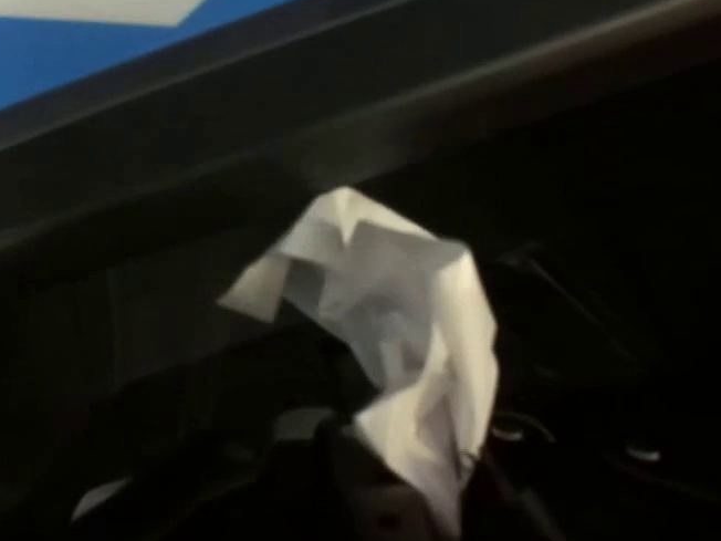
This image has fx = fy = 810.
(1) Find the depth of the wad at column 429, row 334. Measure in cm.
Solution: 13.3 cm
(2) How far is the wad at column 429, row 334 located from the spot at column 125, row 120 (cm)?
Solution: 6.0 cm
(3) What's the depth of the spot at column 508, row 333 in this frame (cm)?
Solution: 51.1 cm
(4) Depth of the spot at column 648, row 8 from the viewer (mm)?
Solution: 127 mm
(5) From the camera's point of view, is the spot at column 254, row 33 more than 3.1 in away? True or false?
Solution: true
